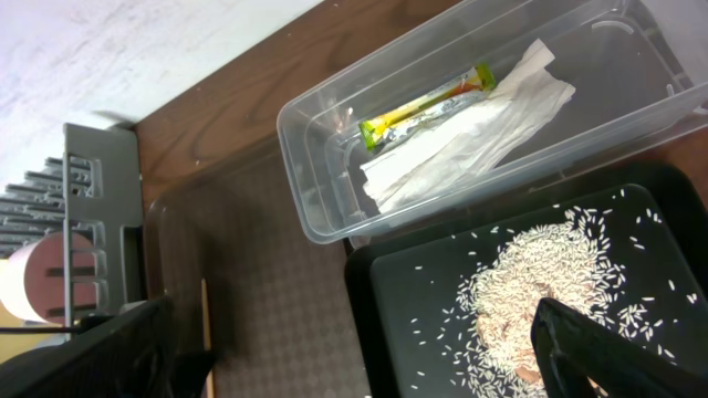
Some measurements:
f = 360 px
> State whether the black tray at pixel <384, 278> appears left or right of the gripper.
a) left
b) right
b) right
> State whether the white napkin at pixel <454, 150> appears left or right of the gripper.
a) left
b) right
b) right
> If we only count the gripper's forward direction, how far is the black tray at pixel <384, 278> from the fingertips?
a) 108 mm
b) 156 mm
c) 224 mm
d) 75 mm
c) 224 mm
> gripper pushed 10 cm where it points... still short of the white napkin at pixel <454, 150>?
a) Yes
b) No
a) Yes
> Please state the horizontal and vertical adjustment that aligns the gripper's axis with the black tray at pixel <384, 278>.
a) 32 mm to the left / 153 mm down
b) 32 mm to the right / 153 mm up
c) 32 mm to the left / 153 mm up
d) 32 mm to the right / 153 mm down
d) 32 mm to the right / 153 mm down
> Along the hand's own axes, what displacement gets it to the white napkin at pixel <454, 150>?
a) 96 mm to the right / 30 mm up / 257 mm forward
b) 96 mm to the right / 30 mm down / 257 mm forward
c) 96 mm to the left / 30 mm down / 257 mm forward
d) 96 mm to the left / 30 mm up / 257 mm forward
b) 96 mm to the right / 30 mm down / 257 mm forward
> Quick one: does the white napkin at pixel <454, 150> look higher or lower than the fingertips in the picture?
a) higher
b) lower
a) higher
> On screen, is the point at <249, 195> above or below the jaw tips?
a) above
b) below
a) above
